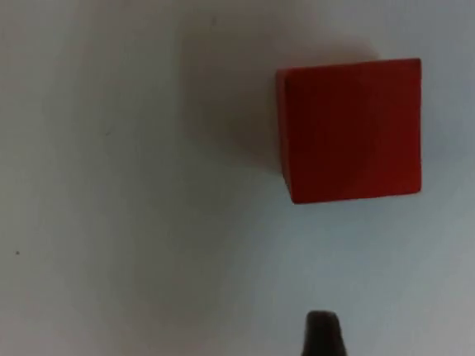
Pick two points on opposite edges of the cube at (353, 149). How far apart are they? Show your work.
Real size: about 5.0 cm
Opposite edges: (347, 64), (357, 198)
Size in pixels = sqrt((357 - 347)^2 + (198 - 64)^2) = 134 px
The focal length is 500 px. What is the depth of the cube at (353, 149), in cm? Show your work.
Distance from the camera = focal length * real size / size in pixels = 500 * 5.0 / 134 = 18.7 cm
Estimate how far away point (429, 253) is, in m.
0.253
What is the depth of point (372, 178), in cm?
19.2
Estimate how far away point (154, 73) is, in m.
0.230
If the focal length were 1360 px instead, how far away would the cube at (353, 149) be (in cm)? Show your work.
Distance from the camera = focal length * real size / size in pixels = 1360 * 5.0 / 134 = 50.7 cm
